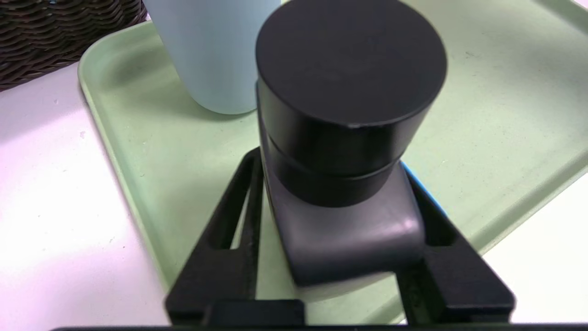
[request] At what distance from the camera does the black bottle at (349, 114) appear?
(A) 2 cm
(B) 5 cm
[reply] (B) 5 cm
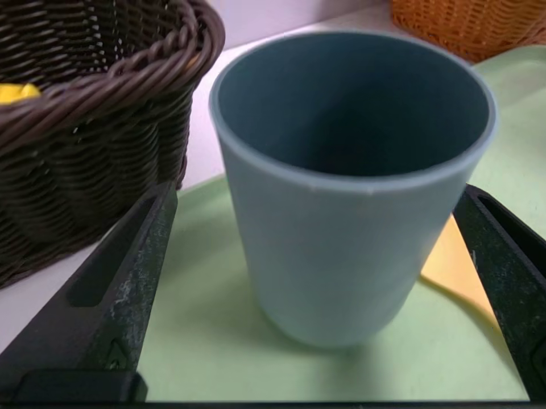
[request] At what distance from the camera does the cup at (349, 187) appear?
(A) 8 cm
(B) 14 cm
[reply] (A) 8 cm
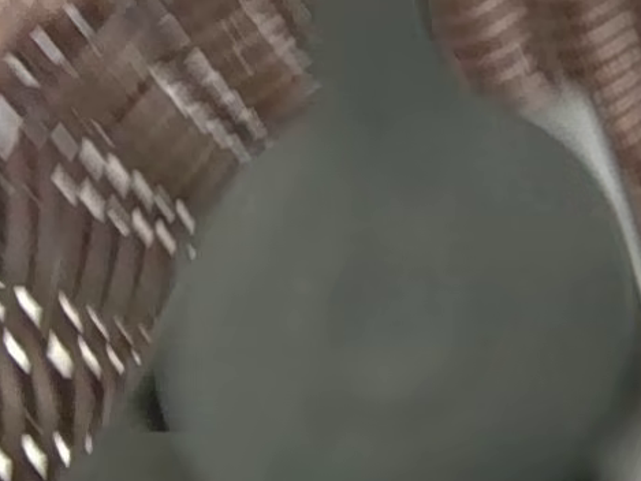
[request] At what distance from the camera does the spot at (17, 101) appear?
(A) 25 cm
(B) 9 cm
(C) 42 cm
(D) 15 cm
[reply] (D) 15 cm
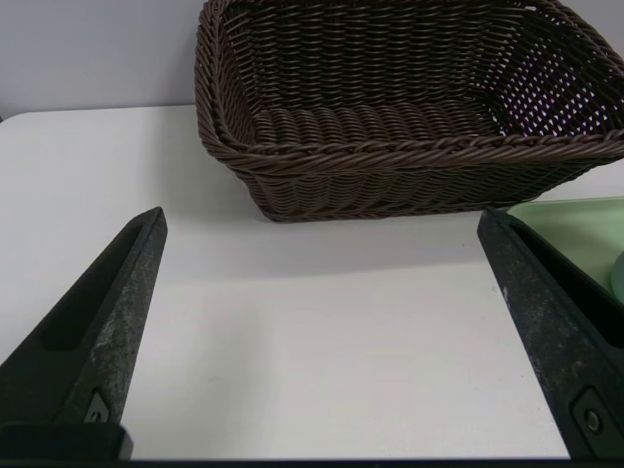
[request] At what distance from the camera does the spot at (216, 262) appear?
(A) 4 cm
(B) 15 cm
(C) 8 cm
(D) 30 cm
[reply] (D) 30 cm
